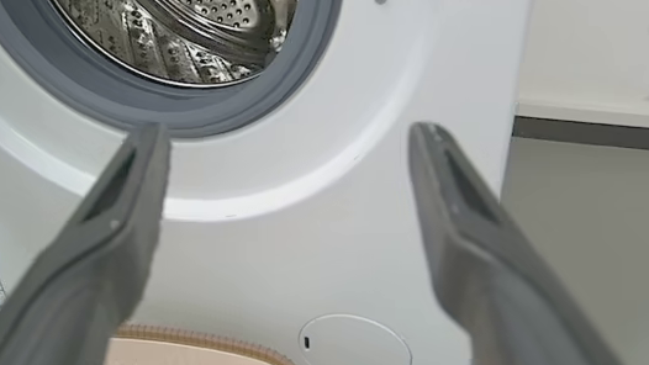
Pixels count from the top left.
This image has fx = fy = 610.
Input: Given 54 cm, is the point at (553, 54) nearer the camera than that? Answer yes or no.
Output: No
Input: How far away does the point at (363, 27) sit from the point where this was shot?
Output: 45.8 cm
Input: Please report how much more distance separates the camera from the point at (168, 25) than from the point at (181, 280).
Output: 20.6 cm
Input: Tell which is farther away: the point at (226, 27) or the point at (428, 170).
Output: The point at (226, 27)
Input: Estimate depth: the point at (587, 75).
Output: 104.6 cm
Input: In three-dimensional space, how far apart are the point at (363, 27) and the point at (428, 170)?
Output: 37.6 cm
